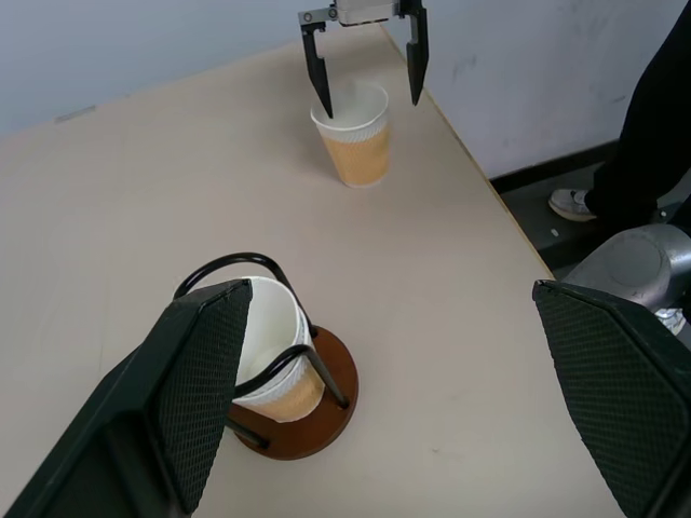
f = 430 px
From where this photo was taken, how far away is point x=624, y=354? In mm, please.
71 mm
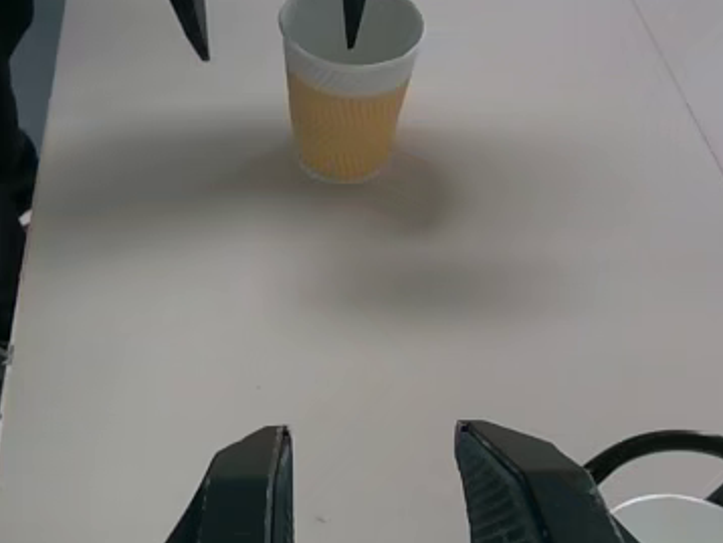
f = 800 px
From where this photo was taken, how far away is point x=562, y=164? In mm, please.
468 mm
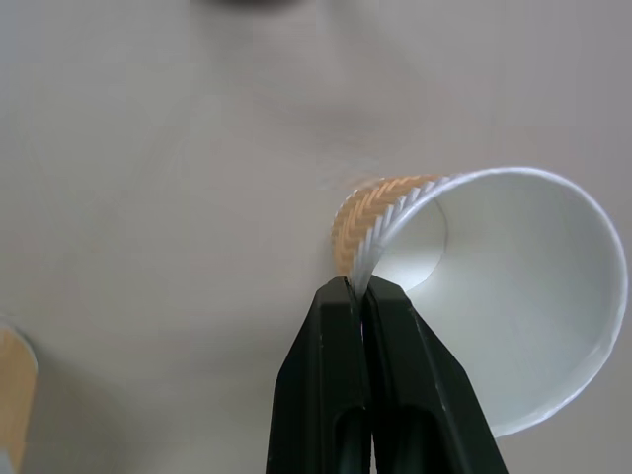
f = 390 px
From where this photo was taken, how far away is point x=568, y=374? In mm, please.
93 mm
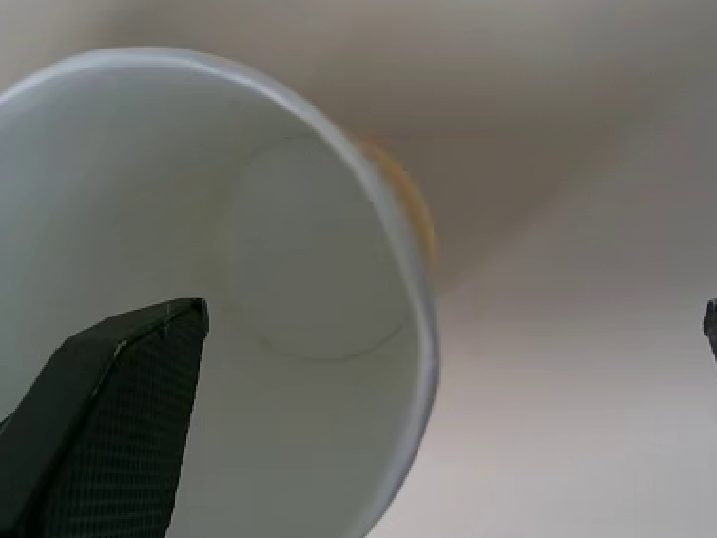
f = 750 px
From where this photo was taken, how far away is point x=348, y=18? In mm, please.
173 mm
